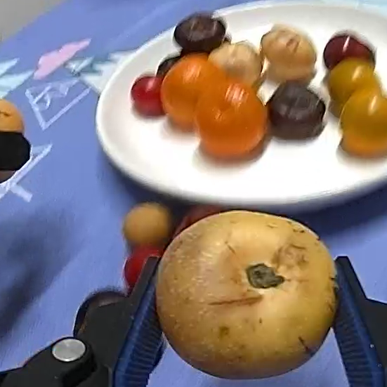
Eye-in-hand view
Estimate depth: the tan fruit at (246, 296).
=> Looks like 9.6 centimeters.
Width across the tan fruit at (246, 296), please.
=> 4.5 centimeters
